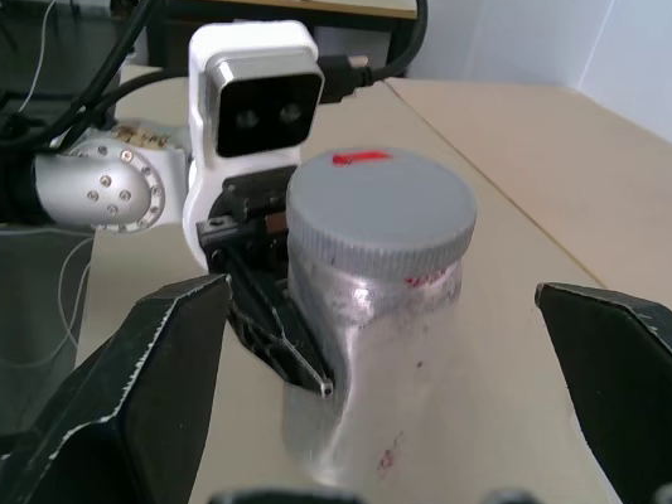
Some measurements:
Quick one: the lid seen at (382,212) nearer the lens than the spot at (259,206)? Yes.
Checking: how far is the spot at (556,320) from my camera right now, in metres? 0.096 m.
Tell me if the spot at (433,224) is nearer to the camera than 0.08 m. No.
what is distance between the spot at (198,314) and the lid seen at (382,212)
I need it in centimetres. 5.8 cm.
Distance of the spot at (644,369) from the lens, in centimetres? 7.0 cm.
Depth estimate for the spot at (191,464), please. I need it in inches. 3.1 in.
